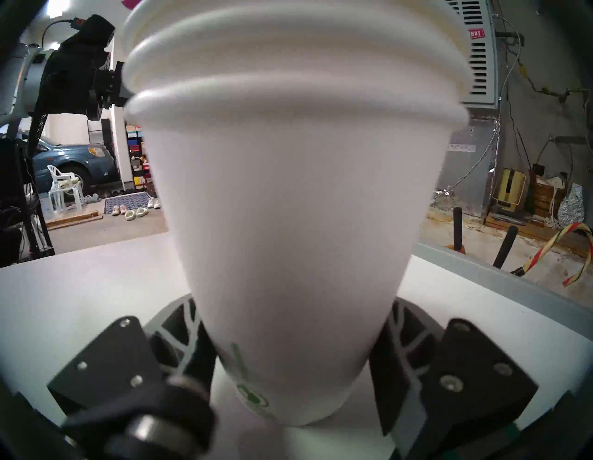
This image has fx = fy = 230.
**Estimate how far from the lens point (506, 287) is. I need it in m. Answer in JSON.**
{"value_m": 0.141}

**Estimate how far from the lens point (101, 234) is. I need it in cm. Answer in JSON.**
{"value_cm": 230.3}

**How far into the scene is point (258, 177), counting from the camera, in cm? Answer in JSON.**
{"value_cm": 4.3}

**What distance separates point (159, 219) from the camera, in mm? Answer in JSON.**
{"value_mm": 2743}

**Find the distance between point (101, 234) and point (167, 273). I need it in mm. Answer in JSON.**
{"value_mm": 2986}

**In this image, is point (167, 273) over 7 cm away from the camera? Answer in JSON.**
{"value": true}

